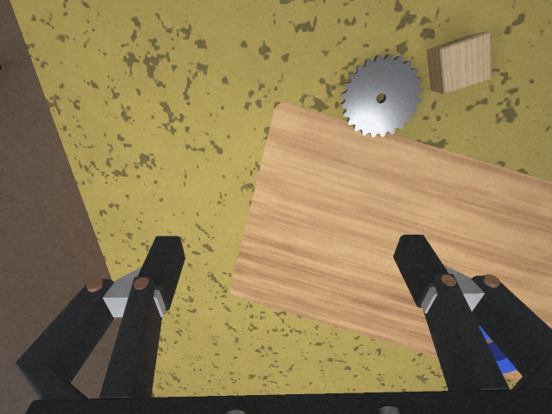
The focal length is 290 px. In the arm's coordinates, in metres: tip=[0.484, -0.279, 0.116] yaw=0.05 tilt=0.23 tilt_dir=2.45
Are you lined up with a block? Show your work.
Block: pixel (460, 63)
Spot straight below the gripper: (305, 159)
Error right in the picture ~ 0.084 m
Error up in the picture ~ 0.069 m
Picture right, in the arm's axes = (cos(yaw), sin(yaw)) = (cos(0.05), sin(0.05)) = (0.999, 0.050)
Picture up, in the arm's axes = (-sin(yaw), cos(yaw)) = (-0.050, 0.999)
Move = error right * picture right + error up * picture up = 0.084 * (0.999, 0.050) + 0.069 * (-0.050, 0.999) = (0.080, 0.073) m
New position = tip + move = (0.484, -0.279) + (0.080, 0.073) = (0.564, -0.206) m
Distance to move = sqrt(0.080**2 + 0.073**2) = 0.108 m
Lined up (within 0.02 m)? 0.108 >= 0.02, so no
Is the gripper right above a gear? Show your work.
Gear: pixel (393, 90)
Spot straight below the gripper: (305, 159)
Error right in the picture ~ 0.055 m
Error up in the picture ~ 0.052 m
Picture right, in the arm's axes = (cos(yaw), sin(yaw)) = (cos(0.05), sin(0.05)) = (0.999, 0.050)
Picture up, in the arm's axes = (-sin(yaw), cos(yaw)) = (-0.050, 0.999)
Move = error right * picture right + error up * picture up = 0.055 * (0.999, 0.050) + 0.052 * (-0.050, 0.999) = (0.052, 0.055) m
New position = tip + move = (0.484, -0.279) + (0.052, 0.055) = (0.536, -0.224) m
Distance to move = sqrt(0.052**2 + 0.055**2) = 0.076 m
Lined up (within 0.02 m)? 0.076 >= 0.02, so no
